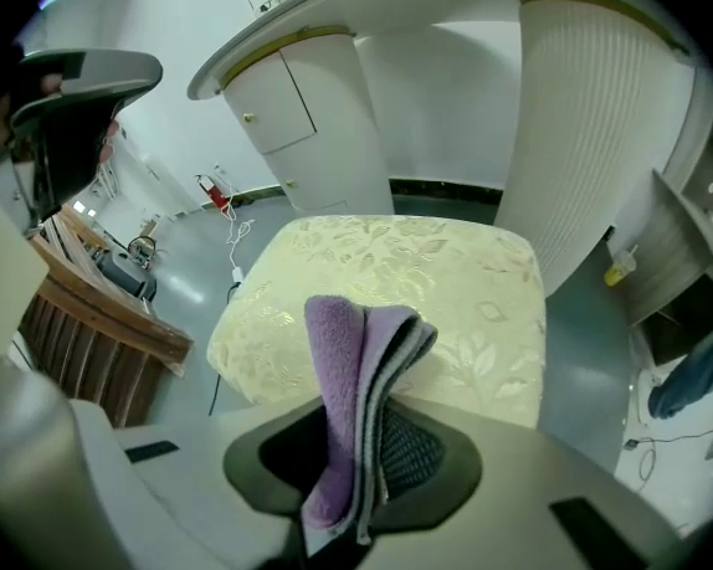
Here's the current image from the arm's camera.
Q1. How far is the cloth near column 345, row 349 from point column 445, row 251? Reply in plain English.
A1. roughly 129 mm

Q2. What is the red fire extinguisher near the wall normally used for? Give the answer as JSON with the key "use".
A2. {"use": "putting out small fires"}

Q3. Give an estimate of the distance between point column 183, row 251 and point column 224, row 150. Reply in plain English.
A3. My estimate is 1226 mm.

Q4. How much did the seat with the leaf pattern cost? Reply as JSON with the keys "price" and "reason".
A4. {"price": null, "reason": "The photo doesn't show what the seat cost, so I can't tell."}

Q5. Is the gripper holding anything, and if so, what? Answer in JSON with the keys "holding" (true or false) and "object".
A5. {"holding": true, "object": "a folded purple and grey cloth"}

